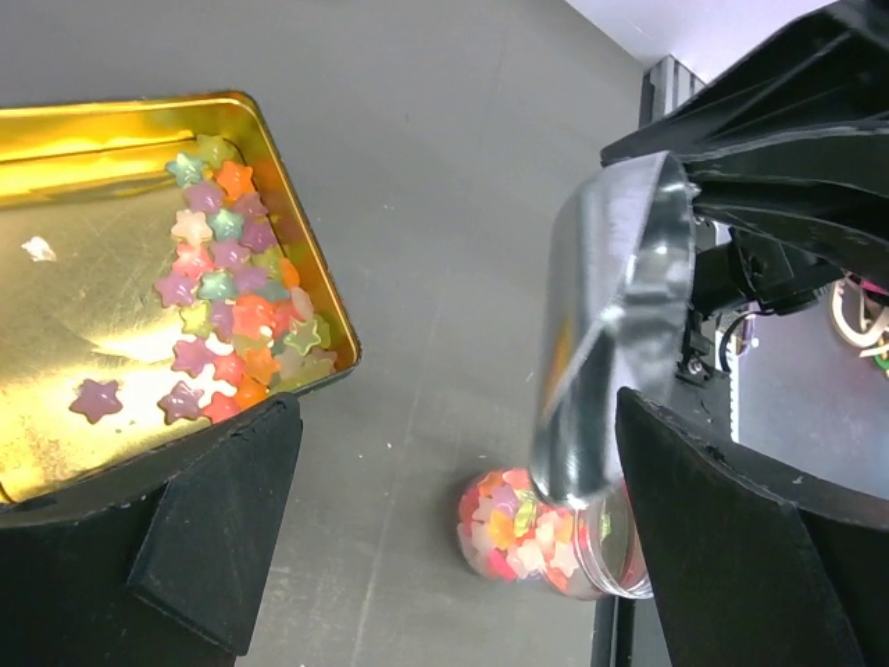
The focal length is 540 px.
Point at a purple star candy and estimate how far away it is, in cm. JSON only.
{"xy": [97, 402], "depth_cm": 26.9}
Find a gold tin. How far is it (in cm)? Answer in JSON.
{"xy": [88, 188], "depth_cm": 29.1}
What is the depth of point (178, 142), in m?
0.319
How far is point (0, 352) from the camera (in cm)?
25.5
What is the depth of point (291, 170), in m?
0.363
